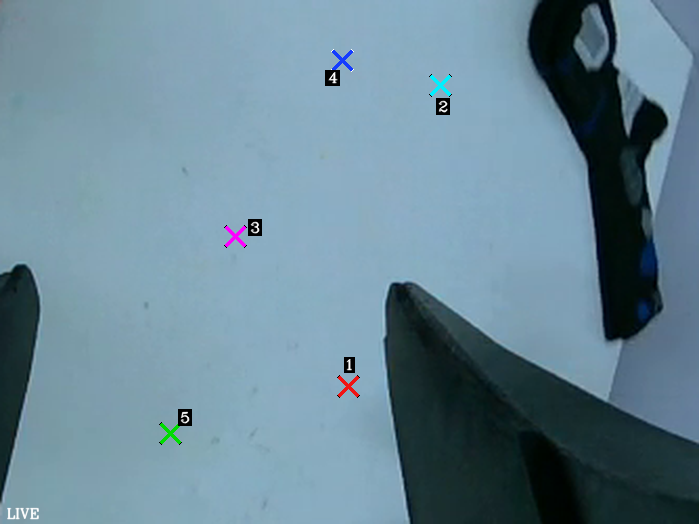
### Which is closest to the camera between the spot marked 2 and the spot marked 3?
the spot marked 3

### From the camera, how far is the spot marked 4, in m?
0.512 m

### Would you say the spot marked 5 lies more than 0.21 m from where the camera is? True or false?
true

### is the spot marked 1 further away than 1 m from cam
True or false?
false

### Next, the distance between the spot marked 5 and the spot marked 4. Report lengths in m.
0.249 m

